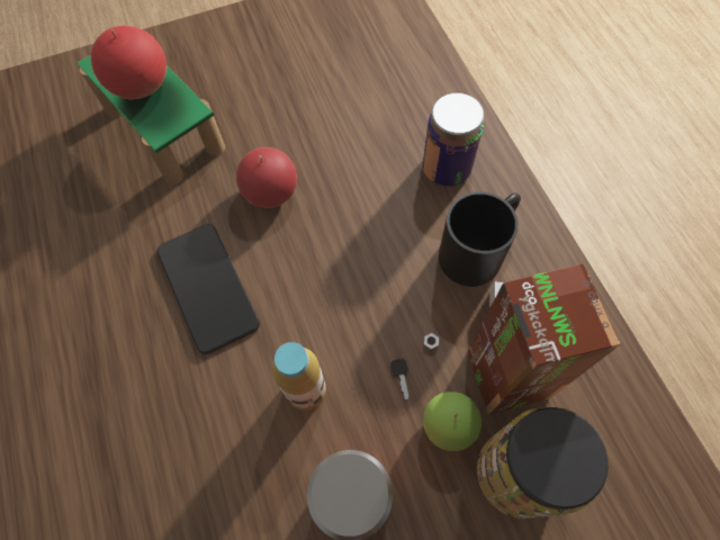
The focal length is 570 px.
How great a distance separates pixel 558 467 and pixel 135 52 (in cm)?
61.1

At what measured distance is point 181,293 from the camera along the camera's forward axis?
68.5 centimetres

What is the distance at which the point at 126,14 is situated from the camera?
1.957 meters

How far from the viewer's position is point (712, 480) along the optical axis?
59.3 centimetres

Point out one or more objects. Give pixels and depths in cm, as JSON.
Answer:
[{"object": "phone", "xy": [207, 289], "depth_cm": 68.6}, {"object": "jar", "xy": [543, 465], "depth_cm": 46.4}, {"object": "box", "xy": [539, 338], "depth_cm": 45.3}, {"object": "mug", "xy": [480, 232], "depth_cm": 71.3}]

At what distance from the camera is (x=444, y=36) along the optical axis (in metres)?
0.860

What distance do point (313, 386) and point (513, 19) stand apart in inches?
68.44

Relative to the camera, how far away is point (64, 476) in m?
0.608

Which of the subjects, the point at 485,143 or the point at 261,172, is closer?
the point at 261,172

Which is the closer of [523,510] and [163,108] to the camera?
[523,510]

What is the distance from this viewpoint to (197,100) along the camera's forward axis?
2.330 feet

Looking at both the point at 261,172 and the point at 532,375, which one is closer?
the point at 532,375

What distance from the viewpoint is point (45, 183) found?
0.764m

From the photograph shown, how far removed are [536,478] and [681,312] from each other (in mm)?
1218

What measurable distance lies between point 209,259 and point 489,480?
407 mm

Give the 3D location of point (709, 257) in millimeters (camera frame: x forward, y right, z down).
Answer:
(1531, 932, -35)

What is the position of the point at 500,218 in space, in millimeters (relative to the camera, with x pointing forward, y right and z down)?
(662, 162, -59)

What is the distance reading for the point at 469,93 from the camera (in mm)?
813
